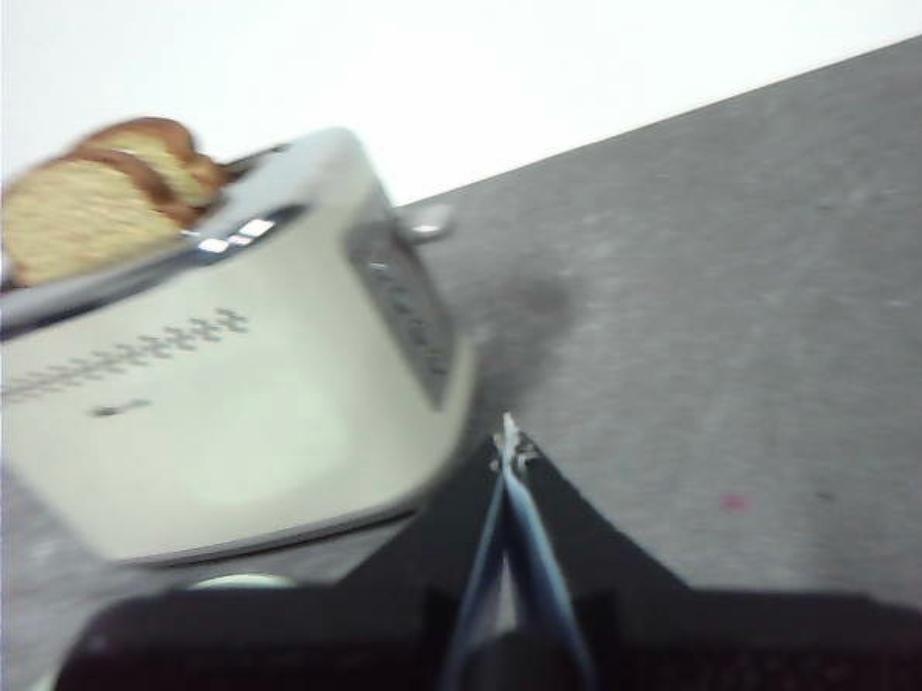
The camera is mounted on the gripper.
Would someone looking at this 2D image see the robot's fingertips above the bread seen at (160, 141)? No.
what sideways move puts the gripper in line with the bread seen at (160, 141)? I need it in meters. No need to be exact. Estimate: 0.18 meters left.
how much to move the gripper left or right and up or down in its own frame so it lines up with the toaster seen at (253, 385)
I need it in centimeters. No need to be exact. The gripper should go 12 centimeters left and 7 centimeters down.
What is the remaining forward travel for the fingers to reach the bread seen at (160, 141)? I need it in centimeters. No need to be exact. Looks like 26 centimeters.
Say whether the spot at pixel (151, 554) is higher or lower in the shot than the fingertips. The spot at pixel (151, 554) is lower in the shot.
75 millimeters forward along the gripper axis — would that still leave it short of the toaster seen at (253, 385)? yes
